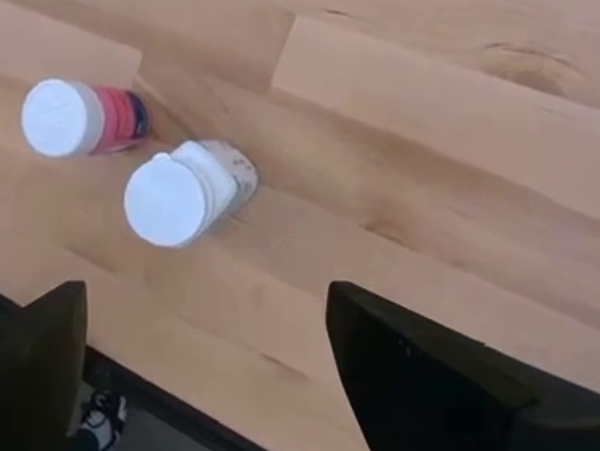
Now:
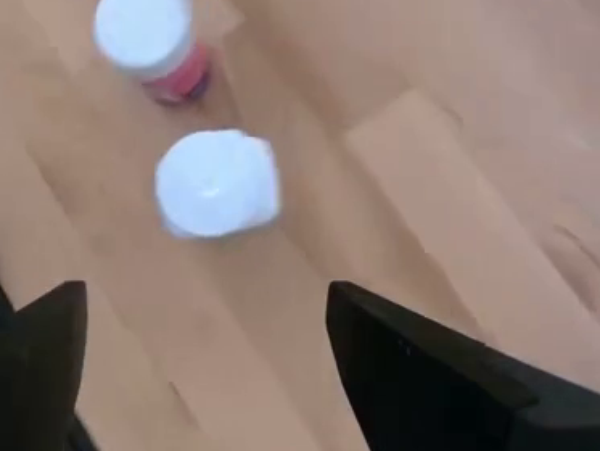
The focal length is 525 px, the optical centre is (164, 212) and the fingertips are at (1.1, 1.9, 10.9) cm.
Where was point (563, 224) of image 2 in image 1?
[490, 40]
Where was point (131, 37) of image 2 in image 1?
[56, 134]
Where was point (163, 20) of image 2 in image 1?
[70, 110]
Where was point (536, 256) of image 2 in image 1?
[488, 81]
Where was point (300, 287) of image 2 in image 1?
[315, 225]
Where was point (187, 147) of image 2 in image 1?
[135, 184]
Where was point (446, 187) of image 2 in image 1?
[375, 73]
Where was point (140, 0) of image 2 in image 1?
[48, 107]
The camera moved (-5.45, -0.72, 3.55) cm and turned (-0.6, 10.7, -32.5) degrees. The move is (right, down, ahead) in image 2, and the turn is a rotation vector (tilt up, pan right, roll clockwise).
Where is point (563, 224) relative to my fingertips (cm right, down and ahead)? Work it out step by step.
Same point in image 1: (490, 40)
Lens distortion: small
Without the rotation = (490, 40) rotated by (0.6, -10.7, 32.5) degrees = (408, 209)
Parallax in x = 408 - 563 = -155 px
Pixels from centre = 408 - 164 = 244 px
Depth = (focal length · move right - pixels from centre · move ahead) / parallax = (525 · (-5.45) - 244 · 3.55) / (-155) = (-2861.25 - 866.2) / (-155) = -3727.45 / (-155) = 24.0 cm
Right of the camera ≈ 18.5 cm
Down from the camera ≈ 0.6 cm
From the fingertips = (right, down, depth) - fingertips = (18.5, 0.6, 24.0) - (1.1, 1.9, 10.9) = (17.4, -1.3, 13.1) cm
Between the fingers? no
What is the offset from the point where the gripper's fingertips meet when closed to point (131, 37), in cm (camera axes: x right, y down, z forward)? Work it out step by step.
Same point in image 1: (56, 134)
Lens distortion: small
Without the rotation = (56, 134) rotated by (0.6, -10.7, 32.5) degrees = (19, 49)
Parallax in x = 19 - 131 = -112 px
Pixels from centre = 19 - 164 = -145 px
Depth = (focal length · move right - pixels from centre · move ahead) / parallax = (525 · (-5.45) - (-145) · 3.55) / (-112) = (-2861.25 - (-514.75)) / (-112) = -2346.5 / (-112) = 21.0 cm
Right of the camera = (x - centre x) · depth / focal length = (131 - 164) · 21.0 / 525 = -1.3 cm
Down from the camera = (y - centre y) · depth / focal length = (37 - 212) · 21.0 / 525 = -7.0 cm
From the fingertips = (right, down, depth) - fingertips = (-1.3, -7.0, 21.0) - (1.1, 1.9, 10.9) = (-2.4, -8.9, 10.1) cm
Between the fingers? no
